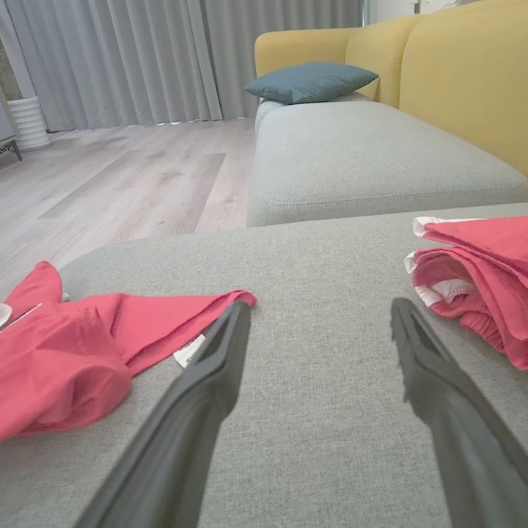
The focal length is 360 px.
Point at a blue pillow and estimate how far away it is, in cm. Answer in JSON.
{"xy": [316, 81], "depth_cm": 158.2}
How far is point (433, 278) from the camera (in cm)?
27.8
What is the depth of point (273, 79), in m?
1.670
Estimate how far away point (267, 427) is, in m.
0.216
